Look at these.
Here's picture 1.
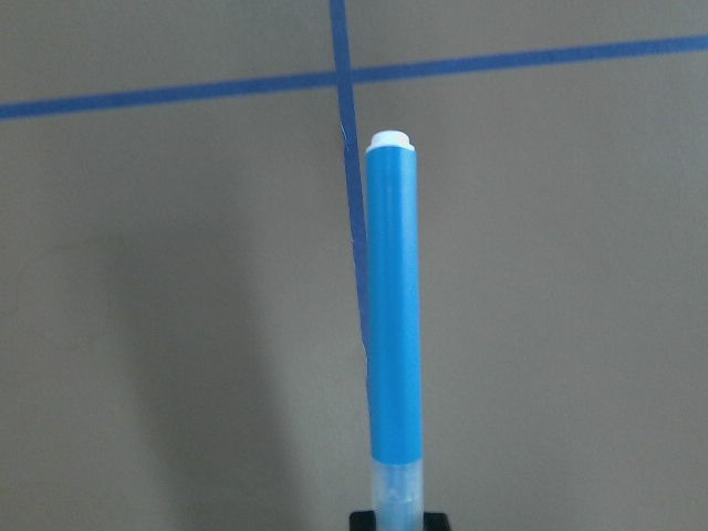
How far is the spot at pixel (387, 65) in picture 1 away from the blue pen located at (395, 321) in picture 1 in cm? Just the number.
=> 24.5
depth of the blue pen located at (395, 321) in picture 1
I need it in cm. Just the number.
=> 13.9
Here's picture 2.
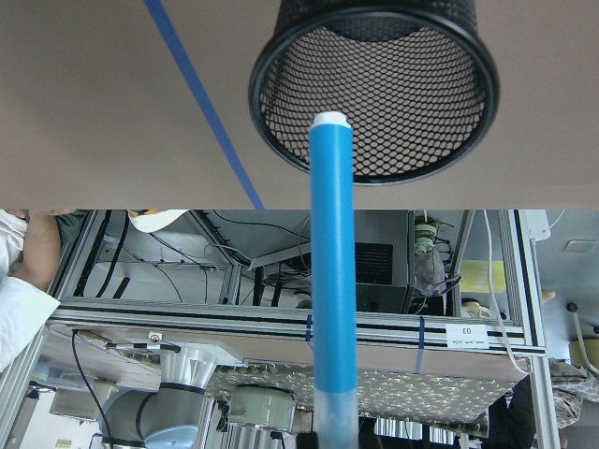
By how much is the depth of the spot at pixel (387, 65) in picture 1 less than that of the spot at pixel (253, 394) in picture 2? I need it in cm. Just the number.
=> 129.1
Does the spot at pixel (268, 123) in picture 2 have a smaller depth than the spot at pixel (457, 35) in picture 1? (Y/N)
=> Y.
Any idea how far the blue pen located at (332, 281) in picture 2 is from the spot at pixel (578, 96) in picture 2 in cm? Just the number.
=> 23.7
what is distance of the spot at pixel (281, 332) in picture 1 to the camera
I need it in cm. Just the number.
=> 34.7
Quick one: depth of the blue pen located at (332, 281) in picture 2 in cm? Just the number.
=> 13.9
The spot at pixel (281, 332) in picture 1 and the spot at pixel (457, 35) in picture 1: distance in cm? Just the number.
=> 22.9
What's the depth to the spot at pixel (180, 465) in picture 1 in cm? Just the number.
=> 35.2
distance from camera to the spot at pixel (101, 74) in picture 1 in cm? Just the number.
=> 33.0
